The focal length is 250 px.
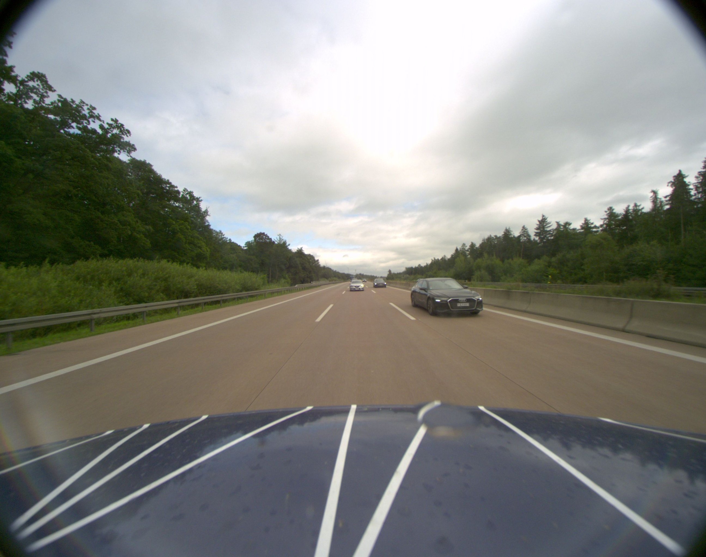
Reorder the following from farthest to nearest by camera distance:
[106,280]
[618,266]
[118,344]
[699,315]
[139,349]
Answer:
[618,266] → [106,280] → [118,344] → [139,349] → [699,315]

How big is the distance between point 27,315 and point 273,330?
8.47 meters

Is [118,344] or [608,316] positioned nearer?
[608,316]

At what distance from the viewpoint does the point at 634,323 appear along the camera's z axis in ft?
19.8

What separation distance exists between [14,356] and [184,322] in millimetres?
4876

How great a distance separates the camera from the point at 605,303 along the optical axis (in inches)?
268

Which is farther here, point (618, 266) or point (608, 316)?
point (618, 266)

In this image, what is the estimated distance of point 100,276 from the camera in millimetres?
15240

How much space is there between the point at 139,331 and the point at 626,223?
307 feet

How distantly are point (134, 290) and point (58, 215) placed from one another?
16.8m

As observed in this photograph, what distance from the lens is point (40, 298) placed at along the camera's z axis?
9.71 meters

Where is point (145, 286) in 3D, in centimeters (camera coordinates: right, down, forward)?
(-1302, 35, 1541)

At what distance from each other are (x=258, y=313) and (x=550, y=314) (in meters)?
12.5

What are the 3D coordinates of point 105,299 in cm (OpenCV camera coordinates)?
(-1334, 99, 1329)

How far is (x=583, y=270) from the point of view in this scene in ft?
148

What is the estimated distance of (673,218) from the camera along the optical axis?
5492cm

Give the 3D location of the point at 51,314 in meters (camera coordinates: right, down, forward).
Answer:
(-11.58, 1.28, 9.49)

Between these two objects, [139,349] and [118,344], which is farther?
[118,344]

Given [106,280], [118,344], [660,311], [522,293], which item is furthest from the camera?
[106,280]

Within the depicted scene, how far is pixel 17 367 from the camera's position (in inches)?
210

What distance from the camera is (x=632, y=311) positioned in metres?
6.12

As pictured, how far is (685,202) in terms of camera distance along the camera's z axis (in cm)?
5246

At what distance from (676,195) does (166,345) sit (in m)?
91.5
